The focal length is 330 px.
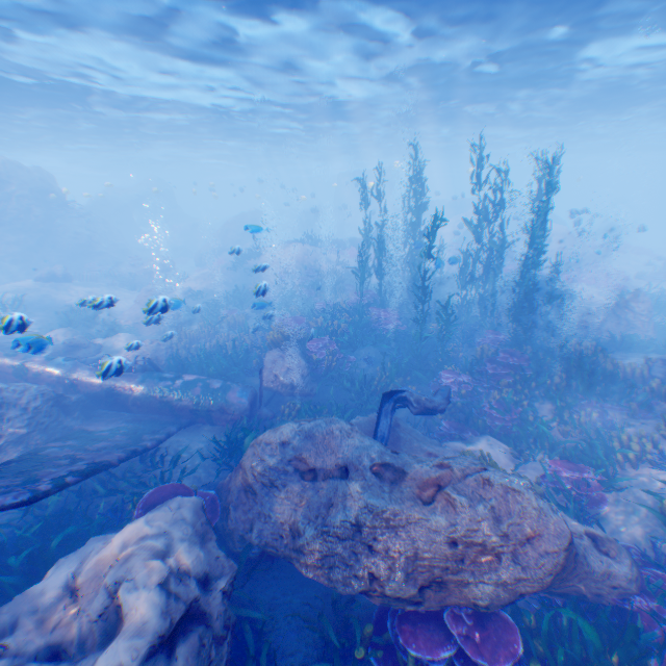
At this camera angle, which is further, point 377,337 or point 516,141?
point 516,141

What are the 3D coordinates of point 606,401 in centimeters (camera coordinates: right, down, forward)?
(811, 202, 988)

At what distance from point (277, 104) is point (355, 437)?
24.0 meters

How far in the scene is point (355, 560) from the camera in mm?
5258

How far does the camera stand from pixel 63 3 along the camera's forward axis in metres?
11.0

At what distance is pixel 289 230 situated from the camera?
5094 centimetres

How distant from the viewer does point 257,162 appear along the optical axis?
51.8 m

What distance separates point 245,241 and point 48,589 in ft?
116

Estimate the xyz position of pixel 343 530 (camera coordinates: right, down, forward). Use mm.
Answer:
(178, 3215, 5430)

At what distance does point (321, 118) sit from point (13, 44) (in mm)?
18416

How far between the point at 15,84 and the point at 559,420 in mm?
29404

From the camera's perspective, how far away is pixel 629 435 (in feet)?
26.8

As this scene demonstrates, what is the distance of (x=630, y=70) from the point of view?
60.0 feet

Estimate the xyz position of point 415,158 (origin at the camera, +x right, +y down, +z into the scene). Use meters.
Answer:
(3.92, -8.26, 15.77)

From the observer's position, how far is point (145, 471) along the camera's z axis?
8.19 meters

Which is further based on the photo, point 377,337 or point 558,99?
point 558,99

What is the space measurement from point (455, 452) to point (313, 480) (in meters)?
4.07

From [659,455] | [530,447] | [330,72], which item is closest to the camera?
[659,455]

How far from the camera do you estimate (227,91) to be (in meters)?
19.7

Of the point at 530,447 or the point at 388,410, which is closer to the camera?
the point at 388,410

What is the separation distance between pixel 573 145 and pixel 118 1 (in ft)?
171

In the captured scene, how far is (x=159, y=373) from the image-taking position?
1049 cm

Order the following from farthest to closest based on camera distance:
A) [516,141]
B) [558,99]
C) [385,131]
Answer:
[516,141], [385,131], [558,99]
